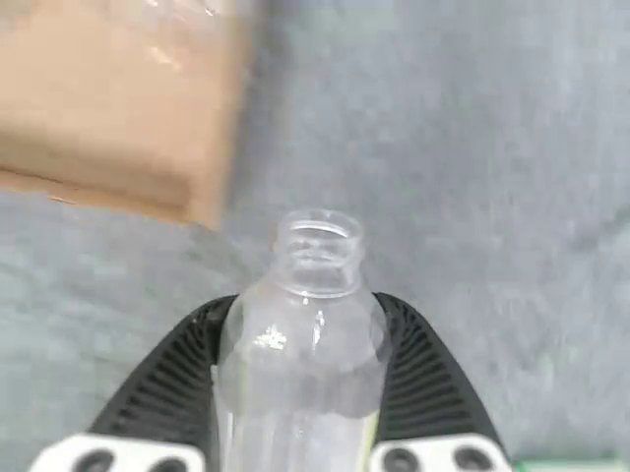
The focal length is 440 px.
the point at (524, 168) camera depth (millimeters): 264
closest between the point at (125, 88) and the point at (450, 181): point at (125, 88)
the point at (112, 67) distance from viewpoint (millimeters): 215
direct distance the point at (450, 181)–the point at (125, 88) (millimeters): 177
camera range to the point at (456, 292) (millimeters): 266
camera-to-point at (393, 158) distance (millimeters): 246
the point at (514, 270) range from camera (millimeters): 273
